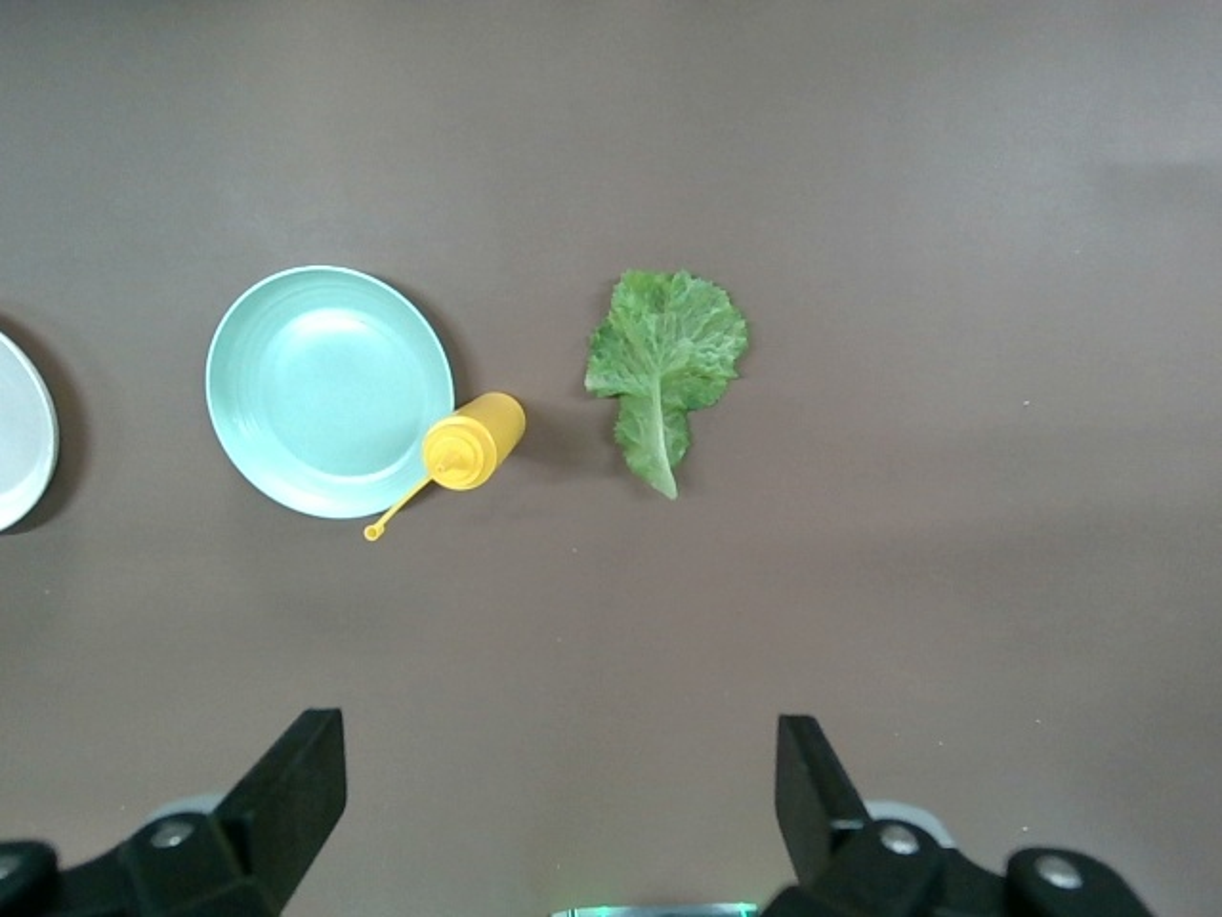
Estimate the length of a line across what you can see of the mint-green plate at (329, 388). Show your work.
Physical size ≈ 19.9 cm
Edges: (274, 499), (377, 279)
Size in pixels = sqrt((377 - 274)^2 + (499 - 279)^2) = 243 px
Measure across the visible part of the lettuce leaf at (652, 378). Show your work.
Physical size ≈ 14.3 cm
Edges: (619, 444), (702, 279)
Size in pixels = sqrt((702 - 619)^2 + (444 - 279)^2) = 185 px
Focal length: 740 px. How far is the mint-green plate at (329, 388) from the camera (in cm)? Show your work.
Depth = focal length * physical size / size in pixels = 740 * 19.9 / 243 = 60.6 cm
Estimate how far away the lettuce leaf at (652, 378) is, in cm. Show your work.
Depth = focal length * physical size / size in pixels = 740 * 14.3 / 185 = 57.2 cm
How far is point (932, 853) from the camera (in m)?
0.10
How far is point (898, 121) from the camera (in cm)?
54.1
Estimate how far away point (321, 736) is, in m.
0.14
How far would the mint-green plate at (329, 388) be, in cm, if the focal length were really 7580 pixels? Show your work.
Depth = focal length * physical size / size in pixels = 7580 * 19.9 / 243 = 620.7 cm
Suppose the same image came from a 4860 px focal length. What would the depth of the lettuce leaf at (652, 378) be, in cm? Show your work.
Depth = focal length * physical size / size in pixels = 4860 * 14.3 / 185 = 375.7 cm
